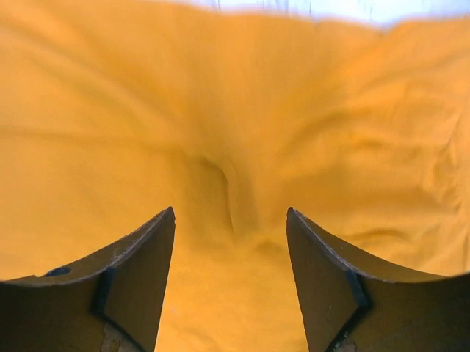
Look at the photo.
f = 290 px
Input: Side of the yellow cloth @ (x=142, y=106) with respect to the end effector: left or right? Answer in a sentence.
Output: Aligning the TCP with the yellow cloth @ (x=142, y=106) requires a shift to the left.
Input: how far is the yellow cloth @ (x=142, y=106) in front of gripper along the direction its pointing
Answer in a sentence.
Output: The along-axis distance from the fingertips to the yellow cloth @ (x=142, y=106) works out to 9.9 cm.
